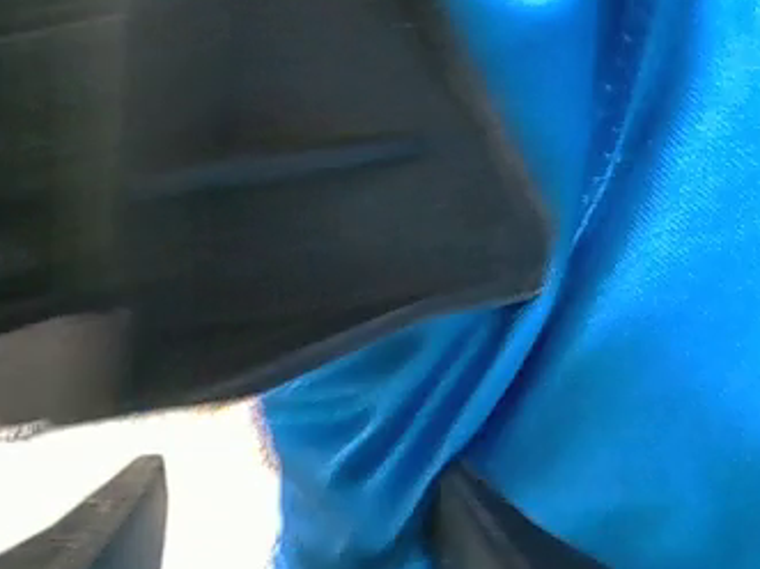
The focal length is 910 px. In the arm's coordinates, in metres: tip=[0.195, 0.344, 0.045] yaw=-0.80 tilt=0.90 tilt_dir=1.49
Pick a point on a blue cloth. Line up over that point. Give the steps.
Blue cloth: pixel (745, 17)
Spot straight below the gripper: (295, 477)
Gap right in the picture ≈ 0.056 m
Gap up in the picture ≈ 0.070 m
Picture right, in the arm's axes = (cos(yaw), sin(yaw)) = (cos(-0.80), sin(-0.80)) = (0.697, -0.717)
Picture up, in the arm's axes = (-sin(yaw), cos(yaw)) = (0.717, 0.697)
Move = gap right × picture right + gap up × picture up = 0.056 × (0.697, -0.717) + 0.070 × (0.717, 0.697) = (0.089, 0.009) m
New position = tip + move = (0.195, 0.344) + (0.089, 0.009) = (0.284, 0.353) m
Length of the move = √(0.089² + 0.009²) = 0.089 m
Lined up to begin with (within 0.02 m)? 0.089 ≥ 0.02, so no
